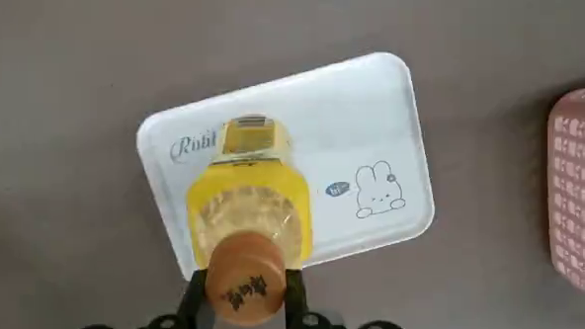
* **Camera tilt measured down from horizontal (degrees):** 75°
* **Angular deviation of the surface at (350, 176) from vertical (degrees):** 89°
